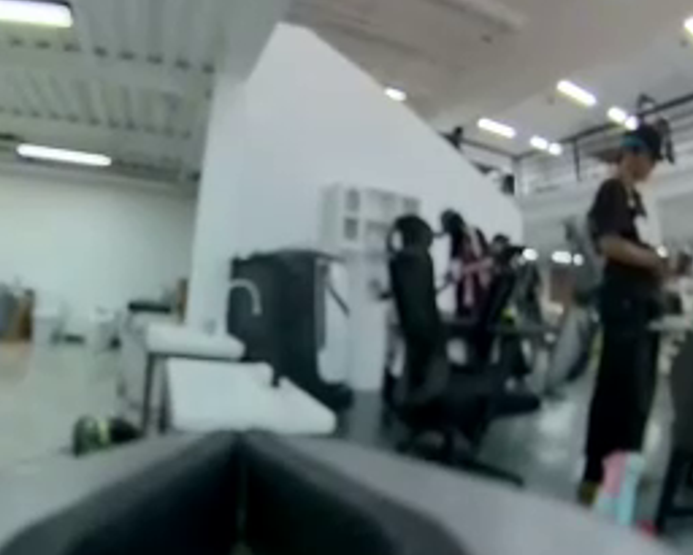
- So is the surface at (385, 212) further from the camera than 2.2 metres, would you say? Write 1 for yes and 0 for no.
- 1
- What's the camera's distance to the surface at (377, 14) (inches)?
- 278.2 inches
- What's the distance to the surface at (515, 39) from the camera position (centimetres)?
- 737.6 centimetres
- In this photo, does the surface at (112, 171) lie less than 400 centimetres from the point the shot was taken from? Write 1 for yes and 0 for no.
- 0
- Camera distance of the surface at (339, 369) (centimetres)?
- 266.8 centimetres
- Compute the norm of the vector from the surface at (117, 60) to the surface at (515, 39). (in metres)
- 7.685 metres
